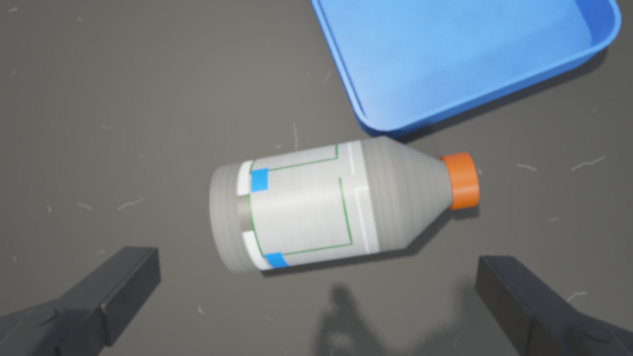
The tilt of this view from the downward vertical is 10°.
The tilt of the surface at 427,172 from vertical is 51°.
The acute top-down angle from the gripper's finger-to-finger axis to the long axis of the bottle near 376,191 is 11°.
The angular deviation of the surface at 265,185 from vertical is 67°.
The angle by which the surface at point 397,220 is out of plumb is 61°.
